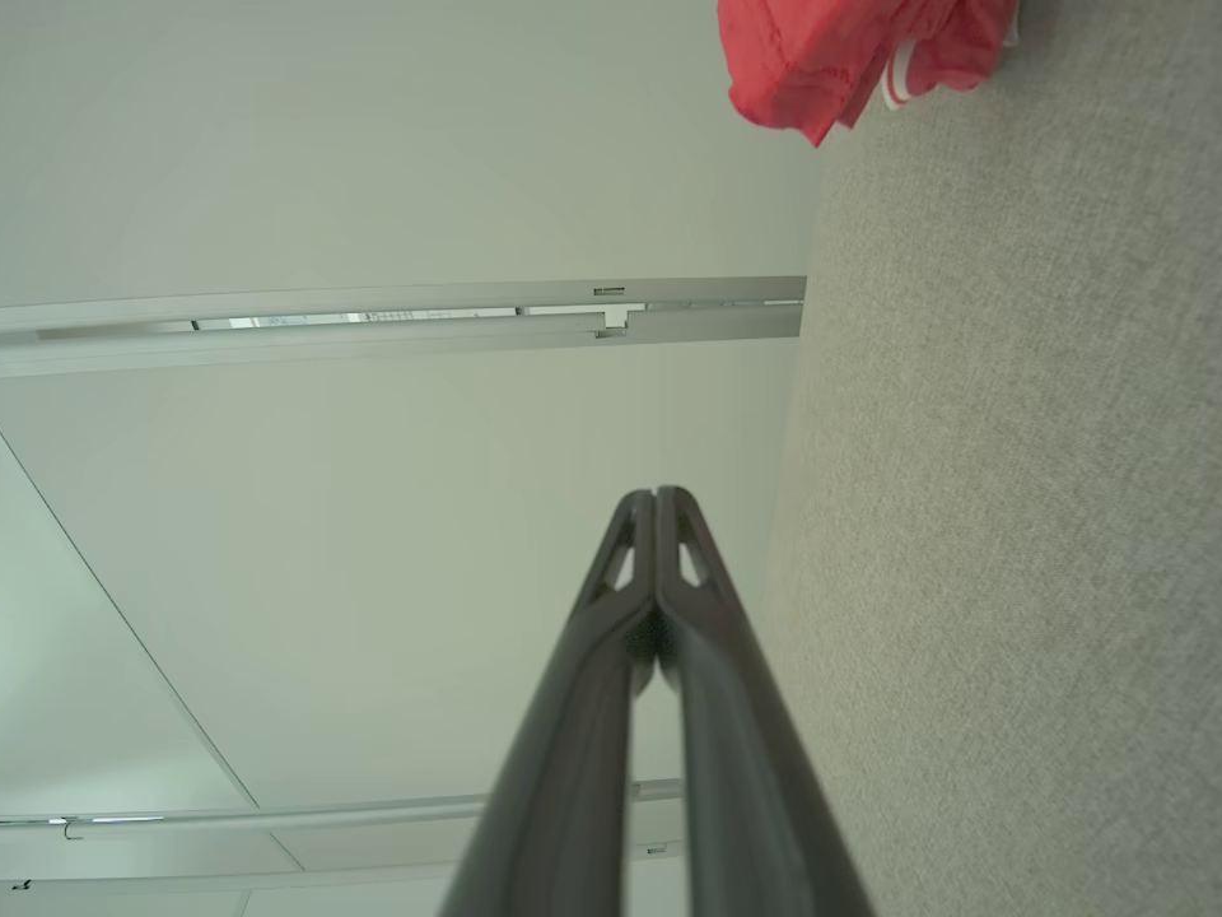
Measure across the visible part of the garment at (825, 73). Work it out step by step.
Actual span: about 7.5 cm
Endpoints: (730, 73), (990, 73)
Span in the image = 990 - 730 = 260 px
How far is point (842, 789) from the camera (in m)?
0.353
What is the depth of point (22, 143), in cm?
55.2
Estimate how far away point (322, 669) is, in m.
0.891
